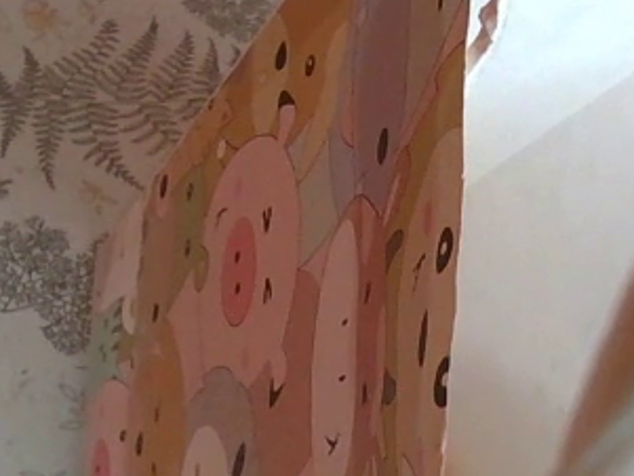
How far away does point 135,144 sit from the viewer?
1.387 ft

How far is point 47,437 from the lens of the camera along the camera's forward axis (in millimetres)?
359

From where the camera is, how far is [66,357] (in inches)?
14.74

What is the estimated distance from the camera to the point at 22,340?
374mm

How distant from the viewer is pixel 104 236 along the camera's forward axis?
0.399 metres

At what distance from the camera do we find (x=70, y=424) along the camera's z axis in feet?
1.191

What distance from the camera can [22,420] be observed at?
0.361 m

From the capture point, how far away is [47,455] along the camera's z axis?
1.169ft
